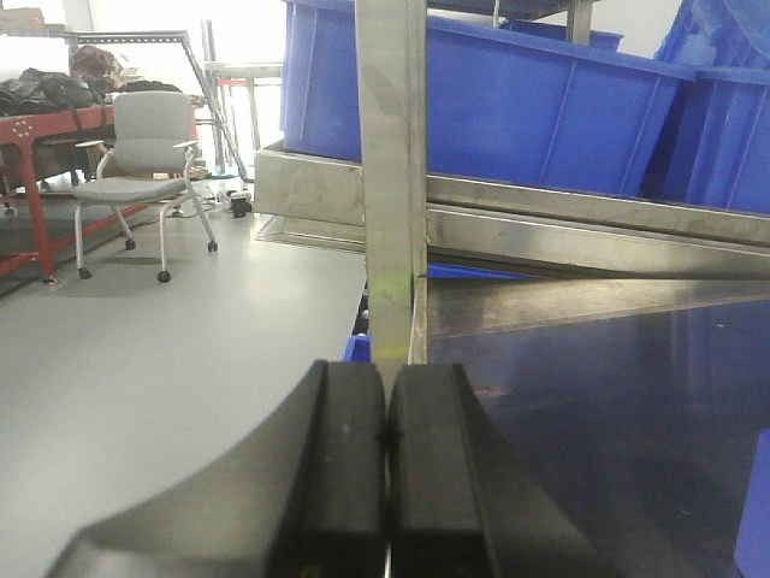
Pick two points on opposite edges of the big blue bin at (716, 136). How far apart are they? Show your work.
Physical size ~ 14.7 cm
Edges: (716, 69), (716, 206)
Size in pixels = 206 - 69 = 137 px
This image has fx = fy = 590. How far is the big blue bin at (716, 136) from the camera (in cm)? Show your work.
Distance = focal length * physical size / size in pixels = 590 * 14.7 / 137 = 63.3 cm
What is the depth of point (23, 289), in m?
2.524
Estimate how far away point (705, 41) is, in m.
0.742
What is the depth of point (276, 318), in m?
2.150
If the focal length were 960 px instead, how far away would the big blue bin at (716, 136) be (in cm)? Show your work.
Distance = focal length * physical size / size in pixels = 960 * 14.7 / 137 = 103.0 cm
